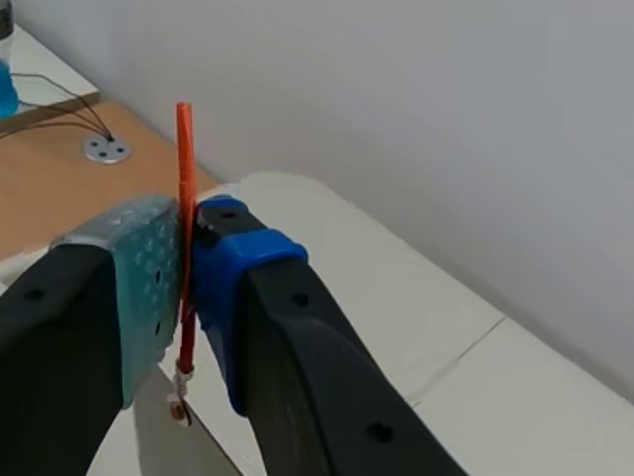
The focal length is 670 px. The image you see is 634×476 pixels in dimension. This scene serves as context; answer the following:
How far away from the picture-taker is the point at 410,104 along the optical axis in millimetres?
741

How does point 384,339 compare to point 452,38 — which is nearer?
point 384,339

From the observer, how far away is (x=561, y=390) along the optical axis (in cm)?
55.4

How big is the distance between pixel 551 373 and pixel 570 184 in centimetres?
19.6

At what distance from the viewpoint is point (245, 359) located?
0.104 metres

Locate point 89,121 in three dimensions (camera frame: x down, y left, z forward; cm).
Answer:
(-19.1, 37.3, 105.5)

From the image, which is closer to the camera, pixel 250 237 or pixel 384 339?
pixel 250 237

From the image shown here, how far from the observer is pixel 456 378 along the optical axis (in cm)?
53.8

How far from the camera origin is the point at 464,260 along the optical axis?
30.82 inches

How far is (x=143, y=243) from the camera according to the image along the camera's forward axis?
0.108m

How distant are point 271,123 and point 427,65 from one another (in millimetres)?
261

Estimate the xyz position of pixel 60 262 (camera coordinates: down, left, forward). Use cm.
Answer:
(0.4, 3.7, 9.3)

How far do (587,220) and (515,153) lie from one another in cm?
9.3

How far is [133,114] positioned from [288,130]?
35.3 centimetres

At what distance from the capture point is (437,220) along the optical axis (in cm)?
78.3

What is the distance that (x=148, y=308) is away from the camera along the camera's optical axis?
11.3 centimetres

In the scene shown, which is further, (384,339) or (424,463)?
(384,339)
